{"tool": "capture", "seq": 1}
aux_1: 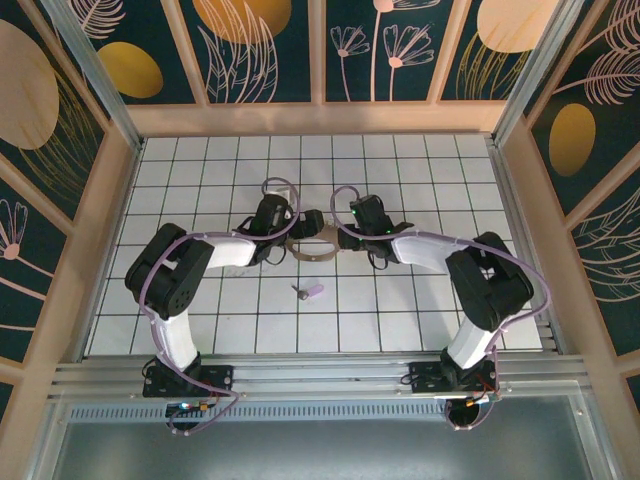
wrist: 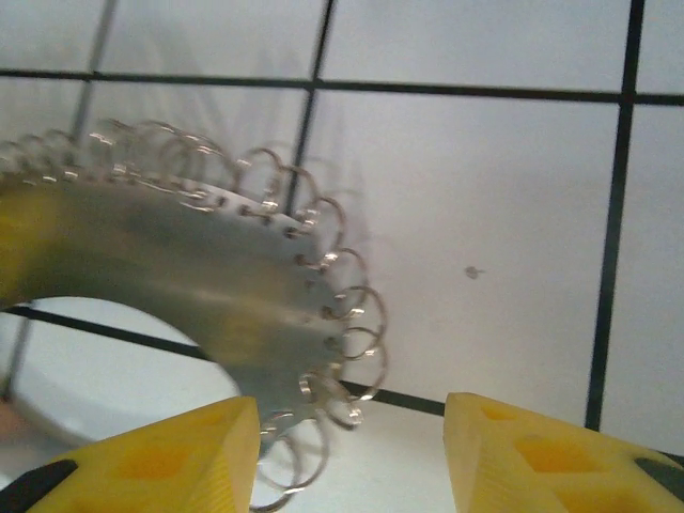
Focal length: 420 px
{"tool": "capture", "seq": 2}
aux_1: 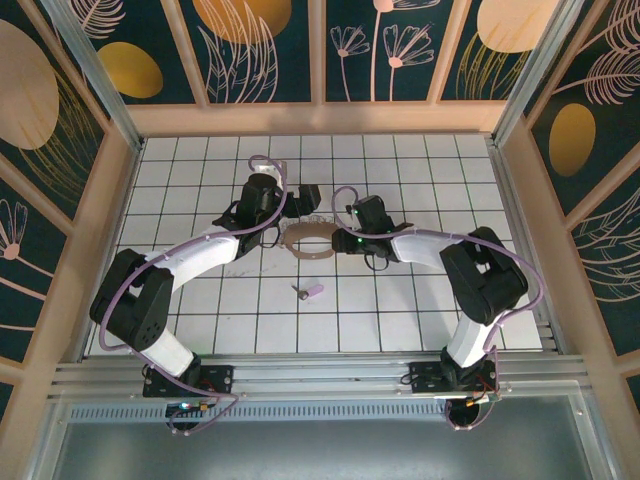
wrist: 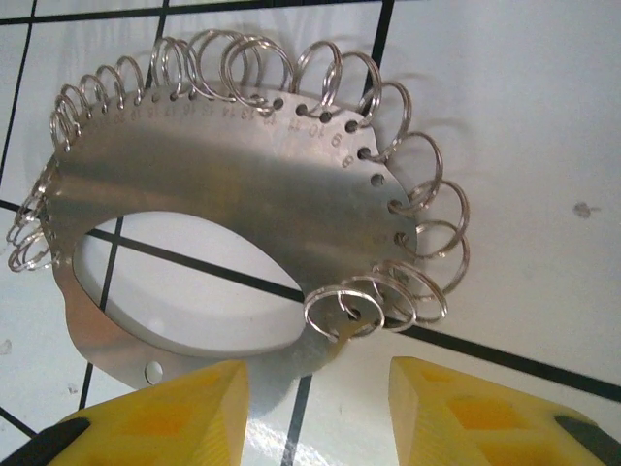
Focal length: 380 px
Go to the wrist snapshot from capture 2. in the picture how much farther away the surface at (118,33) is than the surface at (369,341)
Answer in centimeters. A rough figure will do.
Something like 6 cm.
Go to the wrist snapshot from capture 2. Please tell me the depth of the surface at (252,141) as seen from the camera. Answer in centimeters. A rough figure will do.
The camera is 14 cm from the surface at (252,141).
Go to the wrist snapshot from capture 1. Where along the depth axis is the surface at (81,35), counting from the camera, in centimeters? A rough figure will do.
I'd estimate 18 cm.
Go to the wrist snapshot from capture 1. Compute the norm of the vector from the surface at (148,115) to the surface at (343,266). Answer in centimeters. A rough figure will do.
Straight line: 10 cm.
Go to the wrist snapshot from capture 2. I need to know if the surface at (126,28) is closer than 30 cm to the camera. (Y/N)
Y
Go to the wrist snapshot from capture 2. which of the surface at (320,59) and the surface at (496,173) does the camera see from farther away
That's the surface at (320,59).
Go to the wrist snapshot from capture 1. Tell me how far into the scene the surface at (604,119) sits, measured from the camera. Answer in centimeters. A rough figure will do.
Depth: 13 cm.
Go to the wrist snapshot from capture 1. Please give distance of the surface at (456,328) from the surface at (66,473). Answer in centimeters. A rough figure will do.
Around 10 cm, point to point.
